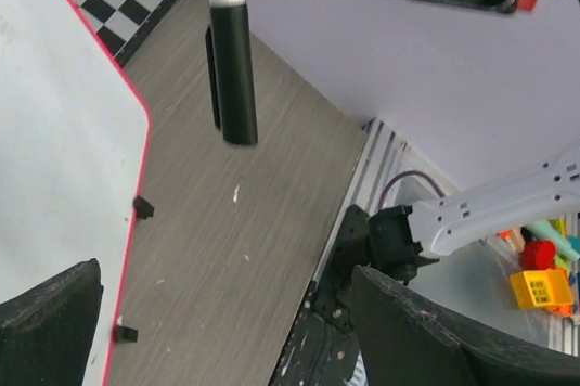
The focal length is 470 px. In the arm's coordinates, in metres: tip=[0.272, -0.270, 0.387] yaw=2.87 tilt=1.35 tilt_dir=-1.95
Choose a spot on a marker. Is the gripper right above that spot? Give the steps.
Marker: pixel (227, 33)
Where the gripper would land: (48, 384)
Offset right in the picture ≈ -0.021 m (measured in the arm's xy plane; from this camera angle, the point appears right of the landing spot)
Offset up in the picture ≈ 0.054 m
Picture right, in the arm's axes = (cos(yaw), sin(yaw)) = (cos(2.87), sin(2.87)) = (-0.963, 0.268)
Picture up, in the arm's axes = (-sin(yaw), cos(yaw)) = (-0.268, -0.963)
Move = offset right · picture right + offset up · picture up = -0.021 · (-0.963, 0.268) + 0.054 · (-0.268, -0.963) = (0.006, -0.058) m
New position = tip + move = (0.272, -0.270) + (0.006, -0.058) = (0.278, -0.328) m
Length of the move = √(0.006² + (-0.058)²) = 0.058 m
Lined up (within 0.02 m)? 0.058 ≥ 0.02, so no
